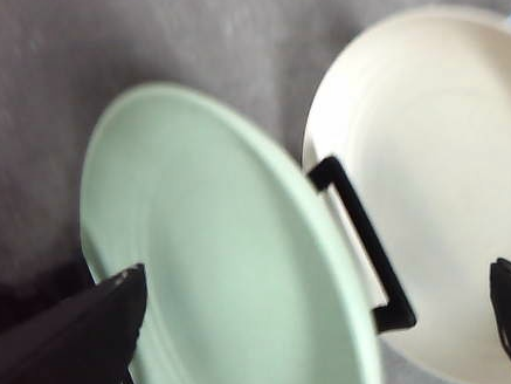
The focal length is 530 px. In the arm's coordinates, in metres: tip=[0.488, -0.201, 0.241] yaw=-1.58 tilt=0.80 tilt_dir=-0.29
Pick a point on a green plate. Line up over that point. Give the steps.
Green plate: pixel (230, 278)
Going straight down, the gripper lands at: (248, 330)
Error right in the image ~ -0.010 m
Error up in the image ~ 0.022 m
Image right, in the arm's axes = (cos(yaw), sin(yaw)) = (cos(-1.58), sin(-1.58)) = (-0.009, -1.000)
Image up, in the arm's axes = (-sin(yaw), cos(yaw)) = (1.000, -0.009)
Move = error right * image right + error up * image up = -0.010 * (-0.009, -1.000) + 0.022 * (1.000, -0.009) = (0.022, 0.010) m
Goal = tip + move = (0.488, -0.201) + (0.022, 0.010) = (0.510, -0.191) m
Distance to move = sqrt(0.022**2 + 0.010**2) = 0.024 m
Lined up to begin with (within 0.02 m)? 0.024 >= 0.02, so no
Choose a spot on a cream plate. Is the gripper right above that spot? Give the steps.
Cream plate: pixel (487, 207)
Going straight down, the gripper lands at: (248, 330)
Error right in the image ~ 0.119 m
Error up in the image ~ 0.063 m
Image right, in the arm's axes = (cos(yaw), sin(yaw)) = (cos(-1.58), sin(-1.58)) = (-0.009, -1.000)
Image up, in the arm's axes = (-sin(yaw), cos(yaw)) = (1.000, -0.009)
Move = error right * image right + error up * image up = 0.119 * (-0.009, -1.000) + 0.063 * (1.000, -0.009) = (0.062, -0.120) m
Goal = tip + move = (0.488, -0.201) + (0.062, -0.120) = (0.550, -0.321) m
Distance to move = sqrt(0.062**2 + (-0.120)**2) = 0.135 m
Lined up (within 0.02 m)? 0.135 >= 0.02, so no
